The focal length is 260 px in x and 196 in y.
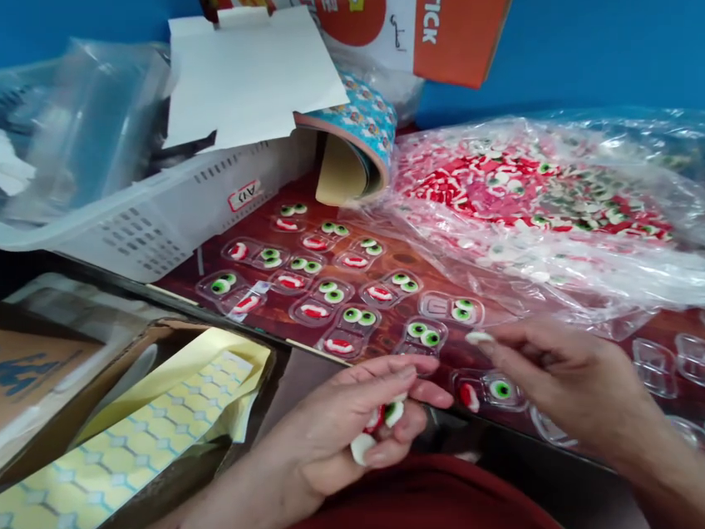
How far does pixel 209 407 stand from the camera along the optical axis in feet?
1.463

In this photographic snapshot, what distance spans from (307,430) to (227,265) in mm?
248

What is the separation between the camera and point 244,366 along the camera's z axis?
47.8 cm

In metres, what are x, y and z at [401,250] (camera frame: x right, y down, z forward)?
(0.069, -0.025, 0.358)

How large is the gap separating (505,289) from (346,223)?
23.8 cm

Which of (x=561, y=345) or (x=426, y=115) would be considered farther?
(x=426, y=115)

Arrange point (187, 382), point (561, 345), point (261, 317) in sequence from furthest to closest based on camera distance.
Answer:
1. point (187, 382)
2. point (261, 317)
3. point (561, 345)

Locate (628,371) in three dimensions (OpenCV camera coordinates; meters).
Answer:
(0.154, 0.079, 0.130)

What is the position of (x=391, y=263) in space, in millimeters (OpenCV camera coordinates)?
(53, 0, 341)

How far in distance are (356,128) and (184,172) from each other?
19.6 cm

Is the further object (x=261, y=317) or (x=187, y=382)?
(x=187, y=382)

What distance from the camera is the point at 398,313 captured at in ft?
0.975

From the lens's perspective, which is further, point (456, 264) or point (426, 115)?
point (426, 115)

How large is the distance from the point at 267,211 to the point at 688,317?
605 mm

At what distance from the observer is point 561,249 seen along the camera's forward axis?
321 millimetres

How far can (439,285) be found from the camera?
12.73 inches

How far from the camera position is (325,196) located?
399 millimetres

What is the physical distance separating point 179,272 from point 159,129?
0.213 m

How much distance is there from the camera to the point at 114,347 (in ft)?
2.122

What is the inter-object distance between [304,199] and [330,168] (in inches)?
3.81

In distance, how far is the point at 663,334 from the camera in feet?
0.967

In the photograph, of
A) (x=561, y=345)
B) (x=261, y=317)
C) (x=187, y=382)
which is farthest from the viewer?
(x=187, y=382)

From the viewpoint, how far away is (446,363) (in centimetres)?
26.0
